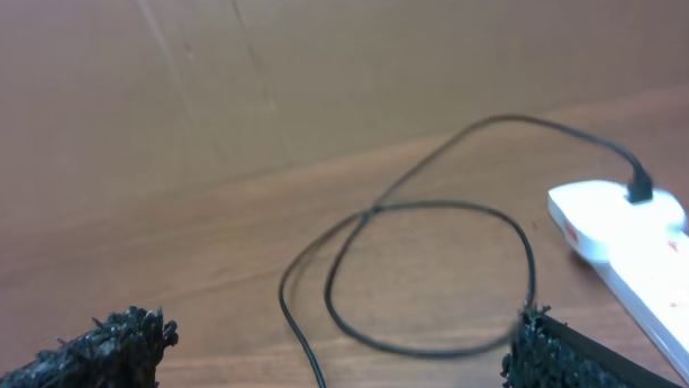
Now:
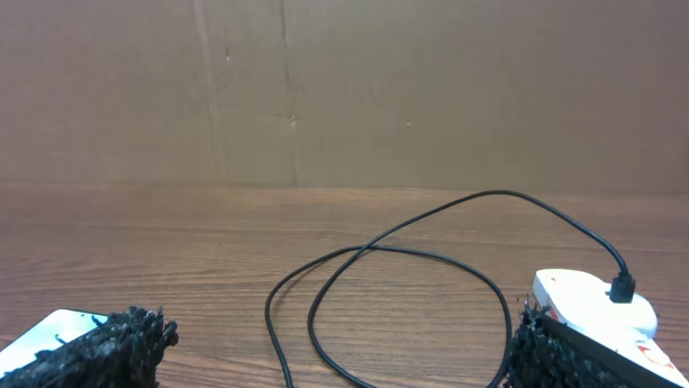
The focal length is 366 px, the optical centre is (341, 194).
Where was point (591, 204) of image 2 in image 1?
[598, 109]
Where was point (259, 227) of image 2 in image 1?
[262, 217]
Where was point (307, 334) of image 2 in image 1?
[326, 310]
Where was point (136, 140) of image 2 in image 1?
[125, 161]
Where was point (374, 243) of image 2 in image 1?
[378, 204]
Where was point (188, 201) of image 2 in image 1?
[190, 209]
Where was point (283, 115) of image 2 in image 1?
[260, 98]
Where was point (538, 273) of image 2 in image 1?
[551, 193]
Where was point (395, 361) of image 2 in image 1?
[418, 317]
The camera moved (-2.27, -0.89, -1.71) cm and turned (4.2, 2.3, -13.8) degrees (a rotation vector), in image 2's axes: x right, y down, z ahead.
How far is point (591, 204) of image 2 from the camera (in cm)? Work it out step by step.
Same point in image 1: (598, 109)
Lens distortion: small
With the camera's turn undone = (598, 109) rotated by (-4.2, -2.3, 13.8) degrees = (584, 198)
Disparity in x = 584 - 591 = -7 px, too small to triangulate
Depth by eye ≈ 55.3 cm
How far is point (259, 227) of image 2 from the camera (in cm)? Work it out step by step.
Same point in image 1: (262, 217)
Lens distortion: small
With the camera's turn undone = (262, 217) rotated by (-4.2, -2.3, 13.8) degrees = (240, 223)
Disparity in x = 240 - 259 = -19 px
Pixels from centre = 240 - 341 = -101 px
Depth = (focal length × move right - pixels from centre × move ahead) / disparity = (366 × (-2.27) - (-101) × (-1.71)) / (-19) = (-830.82 - 172.71) / (-19) = -1003.53 / (-19) = 52.8 cm
